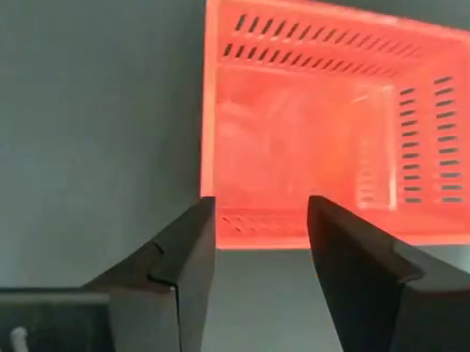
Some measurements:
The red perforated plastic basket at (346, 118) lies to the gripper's right.
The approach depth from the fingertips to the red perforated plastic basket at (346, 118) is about 12 cm.
